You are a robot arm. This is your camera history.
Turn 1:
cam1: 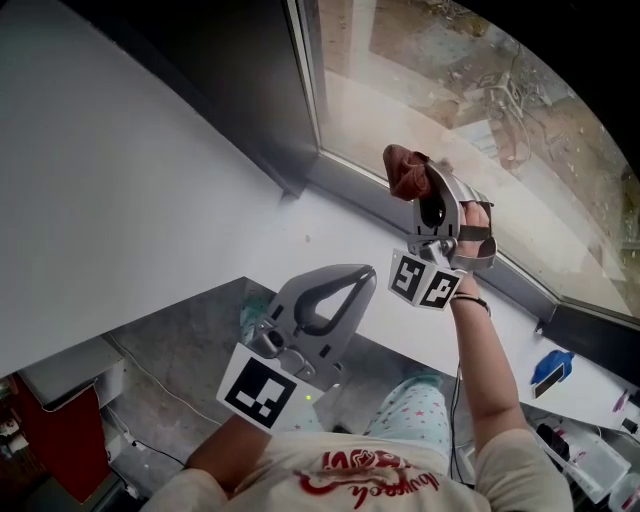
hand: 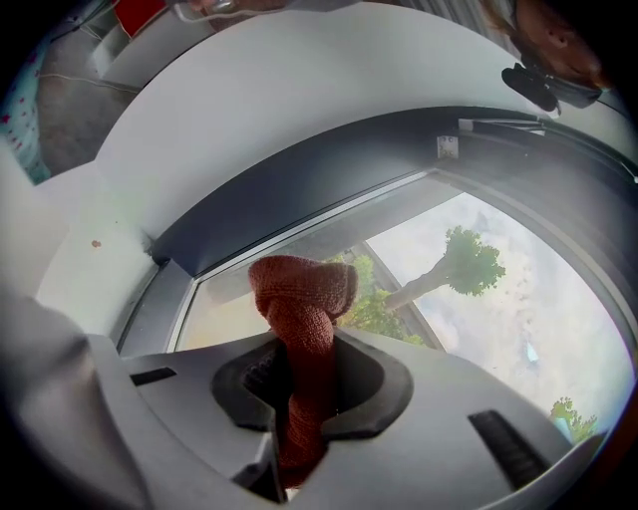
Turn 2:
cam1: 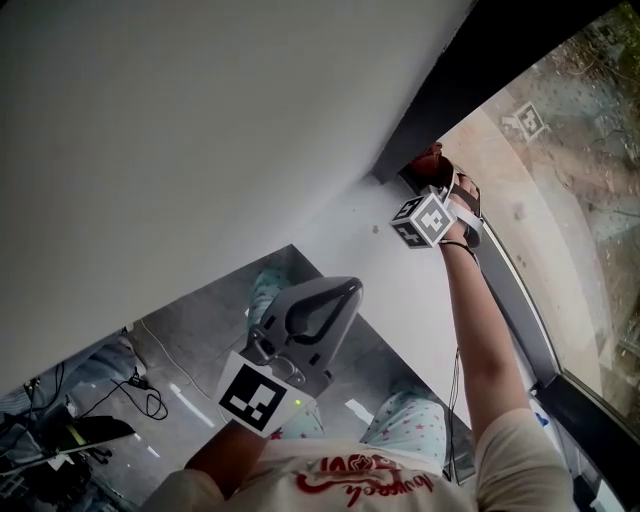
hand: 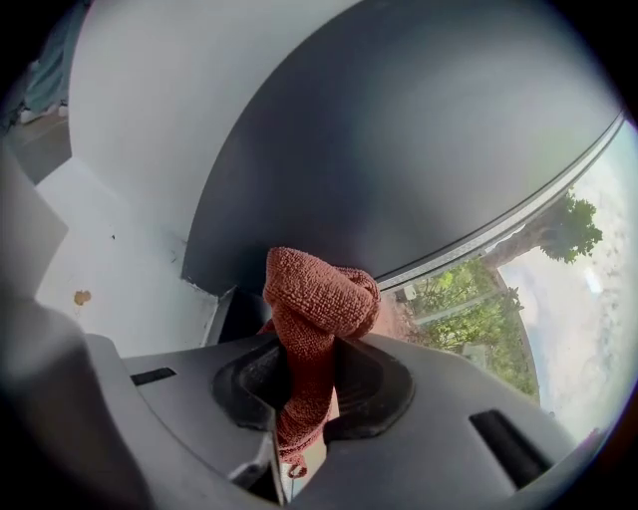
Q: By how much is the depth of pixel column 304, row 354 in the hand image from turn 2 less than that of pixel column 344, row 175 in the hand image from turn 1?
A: 16.8 centimeters.
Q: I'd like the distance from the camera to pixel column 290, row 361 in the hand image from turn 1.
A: Roughly 5.8 centimeters.
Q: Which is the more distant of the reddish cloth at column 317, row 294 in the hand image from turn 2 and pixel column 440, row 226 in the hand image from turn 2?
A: Pixel column 440, row 226 in the hand image from turn 2.
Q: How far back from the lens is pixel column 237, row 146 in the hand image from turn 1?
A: Roughly 20.2 centimeters.
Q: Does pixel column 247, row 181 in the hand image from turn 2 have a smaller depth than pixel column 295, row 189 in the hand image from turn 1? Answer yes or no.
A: Yes.
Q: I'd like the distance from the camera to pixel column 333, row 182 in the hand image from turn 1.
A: Roughly 23.3 centimeters.
